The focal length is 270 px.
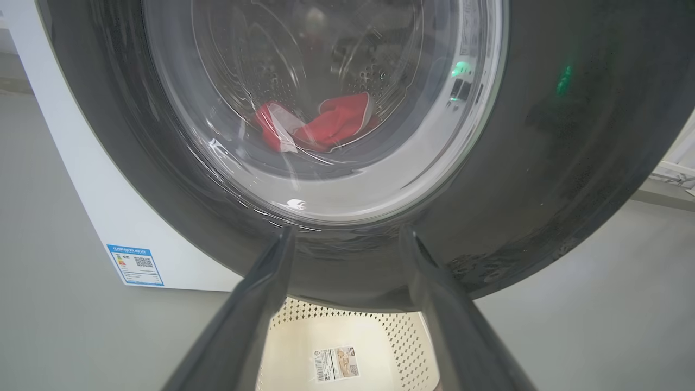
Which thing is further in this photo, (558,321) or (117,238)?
(558,321)

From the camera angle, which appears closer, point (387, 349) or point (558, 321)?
point (387, 349)

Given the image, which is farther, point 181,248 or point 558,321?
point 558,321

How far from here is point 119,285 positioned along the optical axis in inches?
19.19

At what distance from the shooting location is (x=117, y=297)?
1.544 ft

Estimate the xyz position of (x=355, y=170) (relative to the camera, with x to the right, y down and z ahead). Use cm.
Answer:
(1.3, -2.5, 36.7)

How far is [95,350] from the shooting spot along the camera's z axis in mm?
399

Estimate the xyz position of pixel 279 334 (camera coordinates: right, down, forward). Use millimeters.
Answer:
(-121, 267, 481)

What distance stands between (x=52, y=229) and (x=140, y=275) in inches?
10.91

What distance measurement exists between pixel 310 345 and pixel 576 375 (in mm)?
575

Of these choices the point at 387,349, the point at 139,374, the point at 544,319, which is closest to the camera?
the point at 139,374

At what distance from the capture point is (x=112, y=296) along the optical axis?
1.542ft

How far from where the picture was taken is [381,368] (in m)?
0.471

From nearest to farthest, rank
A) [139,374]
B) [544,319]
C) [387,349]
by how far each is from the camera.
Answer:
[139,374] → [387,349] → [544,319]

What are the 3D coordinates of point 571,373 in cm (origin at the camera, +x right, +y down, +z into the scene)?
(48.1, 39.6, 53.3)

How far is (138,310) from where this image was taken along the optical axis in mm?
463

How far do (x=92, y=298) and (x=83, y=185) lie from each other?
26.2cm

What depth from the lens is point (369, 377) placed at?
45.5cm

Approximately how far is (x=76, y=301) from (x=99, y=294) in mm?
34

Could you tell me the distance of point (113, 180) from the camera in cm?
33.8

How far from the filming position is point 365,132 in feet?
1.260

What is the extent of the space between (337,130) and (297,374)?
0.407 meters

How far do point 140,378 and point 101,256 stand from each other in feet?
0.899
